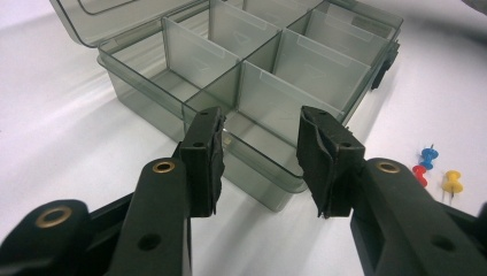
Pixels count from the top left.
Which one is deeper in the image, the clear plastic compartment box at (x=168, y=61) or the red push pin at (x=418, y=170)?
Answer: clear plastic compartment box
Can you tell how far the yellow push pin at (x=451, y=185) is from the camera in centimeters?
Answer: 14.9
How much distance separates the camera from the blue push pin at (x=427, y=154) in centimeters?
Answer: 16.2
